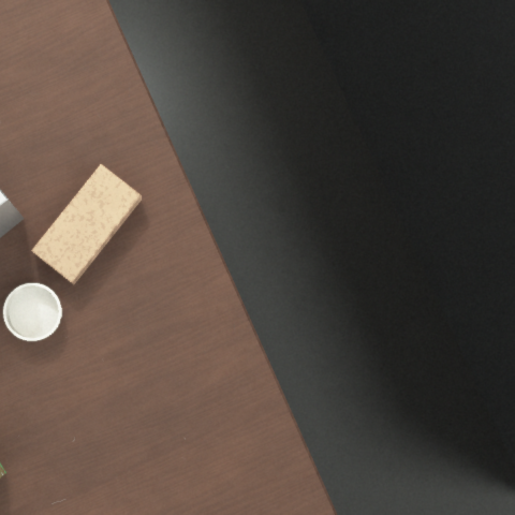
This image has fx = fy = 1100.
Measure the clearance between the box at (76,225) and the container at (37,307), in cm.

1.3 cm

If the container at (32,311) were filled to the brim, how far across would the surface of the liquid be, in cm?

3.7 cm

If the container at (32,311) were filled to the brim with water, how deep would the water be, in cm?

1.4 cm

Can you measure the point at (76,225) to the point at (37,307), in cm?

6.7 cm

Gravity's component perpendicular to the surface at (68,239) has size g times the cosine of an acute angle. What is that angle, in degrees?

0°

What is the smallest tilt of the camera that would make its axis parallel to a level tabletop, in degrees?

82°

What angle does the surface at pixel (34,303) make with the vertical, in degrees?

90°

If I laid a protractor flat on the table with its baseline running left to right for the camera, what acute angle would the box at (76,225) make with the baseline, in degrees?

52°

